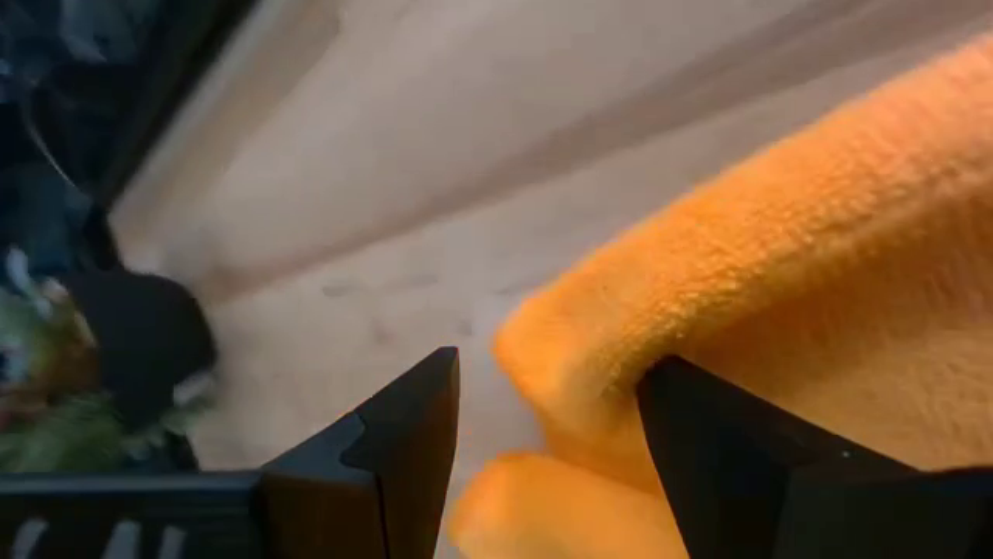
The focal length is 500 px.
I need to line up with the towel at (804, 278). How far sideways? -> Right: 0.040 meters
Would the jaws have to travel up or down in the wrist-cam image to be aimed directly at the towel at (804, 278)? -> Up
